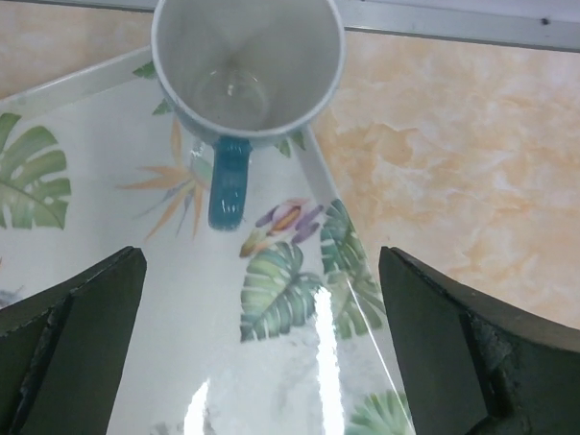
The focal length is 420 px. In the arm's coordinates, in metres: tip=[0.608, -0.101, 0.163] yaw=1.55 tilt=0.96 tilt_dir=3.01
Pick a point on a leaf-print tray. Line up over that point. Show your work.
Leaf-print tray: pixel (60, 176)
Going straight down, the gripper lands at: (230, 249)
Error right in the image ≈ -0.107 m
Error up in the image ≈ 0.046 m
Image right, in the arm's axes = (cos(yaw), sin(yaw)) = (cos(1.55), sin(1.55)) = (0.021, 1.000)
Image up, in the arm's axes = (-sin(yaw), cos(yaw)) = (-1.000, 0.021)
Move = error right * image right + error up * image up = -0.107 * (0.021, 1.000) + 0.046 * (-1.000, 0.021) = (-0.048, -0.106) m
New position = tip + move = (0.608, -0.101) + (-0.048, -0.106) = (0.560, -0.207) m
Length of the move = sqrt((-0.048)^2 + (-0.106)^2) = 0.116 m
Lined up before the move (within 0.02 m)? 0.116 >= 0.02, so no
